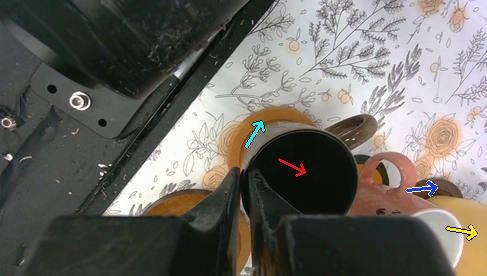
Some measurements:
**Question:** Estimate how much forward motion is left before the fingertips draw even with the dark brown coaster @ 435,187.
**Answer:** About 5.2 centimetres.

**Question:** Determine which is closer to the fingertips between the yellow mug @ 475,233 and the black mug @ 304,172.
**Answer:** Closest is the black mug.

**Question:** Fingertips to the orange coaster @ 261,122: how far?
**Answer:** It measures 7.9 centimetres.

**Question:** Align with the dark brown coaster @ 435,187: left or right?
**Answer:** Right, judging by the image.

